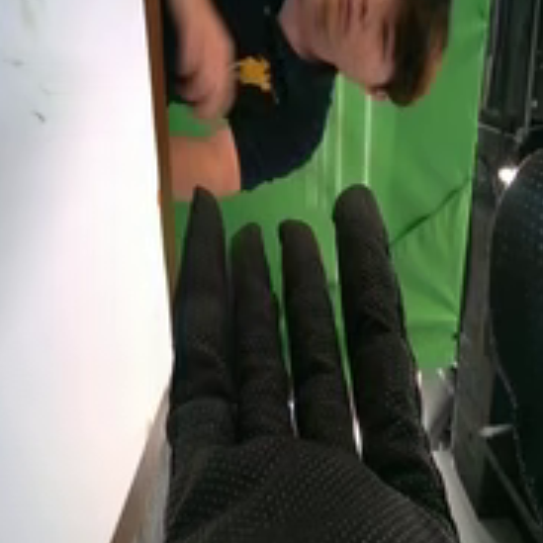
The vector from the surface at x=336, y=129 to the surface at x=146, y=298 has a length of 1.165 m.
Given the surface at x=132, y=69 and the surface at x=541, y=48, the farther one from the lens is the surface at x=541, y=48.
The surface at x=336, y=129 appears at a camera distance of 1.422 m.
